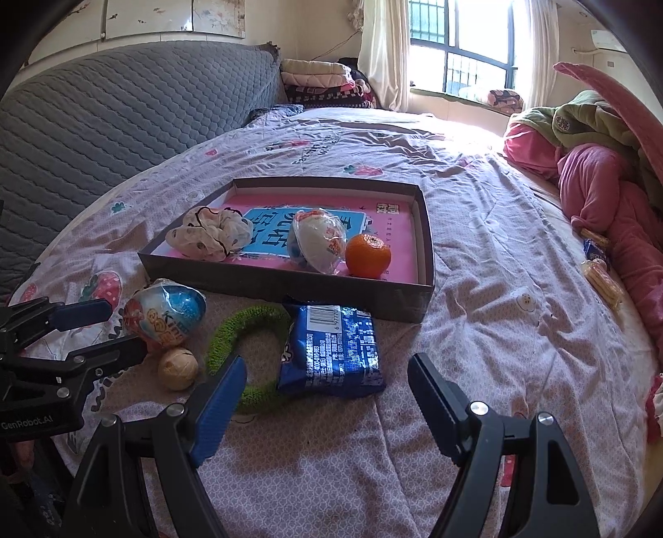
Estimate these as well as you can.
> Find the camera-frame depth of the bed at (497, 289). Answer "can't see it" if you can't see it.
I'd estimate 21.4 cm.
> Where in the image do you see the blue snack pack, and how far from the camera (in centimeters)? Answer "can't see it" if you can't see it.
(333, 349), 14.4 cm
